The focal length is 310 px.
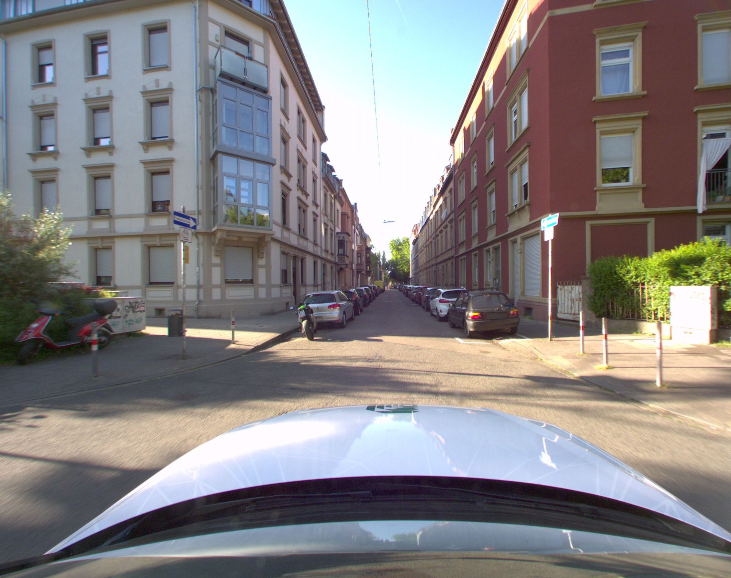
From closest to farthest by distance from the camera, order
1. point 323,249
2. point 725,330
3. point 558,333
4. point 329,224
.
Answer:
point 725,330
point 558,333
point 323,249
point 329,224

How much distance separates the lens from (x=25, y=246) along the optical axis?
8.50m

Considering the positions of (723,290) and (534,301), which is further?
(534,301)

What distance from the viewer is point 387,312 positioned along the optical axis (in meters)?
18.3

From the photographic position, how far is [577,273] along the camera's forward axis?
10.9 meters

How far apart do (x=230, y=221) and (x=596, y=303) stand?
14052mm

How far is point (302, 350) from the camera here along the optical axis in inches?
313

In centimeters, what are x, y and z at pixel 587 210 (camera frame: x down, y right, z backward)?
(-280, 806, -1077)

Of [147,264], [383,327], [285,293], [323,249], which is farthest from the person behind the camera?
[323,249]

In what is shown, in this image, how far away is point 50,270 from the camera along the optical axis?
8.64 m

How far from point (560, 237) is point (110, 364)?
44.2 ft

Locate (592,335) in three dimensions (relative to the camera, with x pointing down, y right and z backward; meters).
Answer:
(1.29, 6.45, -8.45)

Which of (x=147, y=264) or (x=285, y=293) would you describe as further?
(x=285, y=293)

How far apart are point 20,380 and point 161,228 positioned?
1069 centimetres

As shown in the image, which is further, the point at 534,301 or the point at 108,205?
the point at 108,205

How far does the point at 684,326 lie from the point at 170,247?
61.7 ft

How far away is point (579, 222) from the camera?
427 inches

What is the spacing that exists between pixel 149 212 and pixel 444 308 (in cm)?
1411

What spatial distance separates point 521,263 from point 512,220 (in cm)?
248

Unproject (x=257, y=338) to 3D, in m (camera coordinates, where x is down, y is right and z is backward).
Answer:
(1.42, -3.10, -9.40)

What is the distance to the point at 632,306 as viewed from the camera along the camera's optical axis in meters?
8.58

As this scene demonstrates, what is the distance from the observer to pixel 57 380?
584 cm

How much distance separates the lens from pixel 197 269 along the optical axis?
1455 cm
